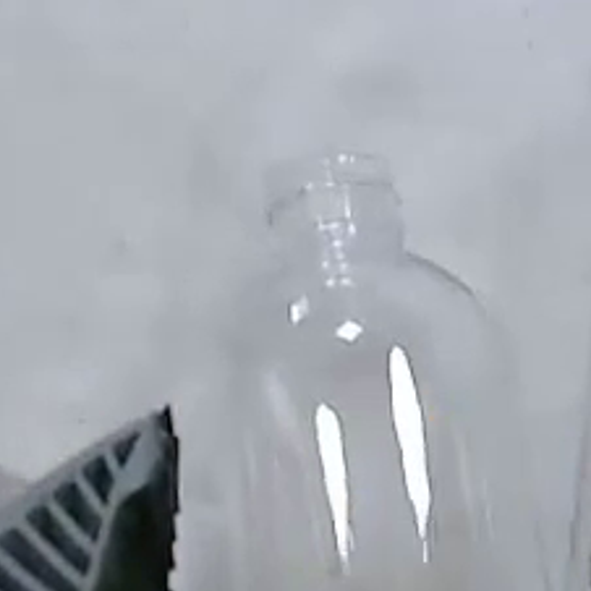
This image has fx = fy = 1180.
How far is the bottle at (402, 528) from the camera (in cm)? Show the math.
Actual size: about 5.1 cm
Opposite edges: (230, 548), (537, 513)
Size in the image = sqrt((537 - 230)^2 + (548 - 513)^2) = 309 px
Distance from the camera = focal length * actual size / size in the image = 1180 * 5.1 / 309 = 19.5 cm
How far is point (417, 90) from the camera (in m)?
0.219
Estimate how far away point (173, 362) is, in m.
0.210
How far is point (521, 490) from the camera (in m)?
0.192
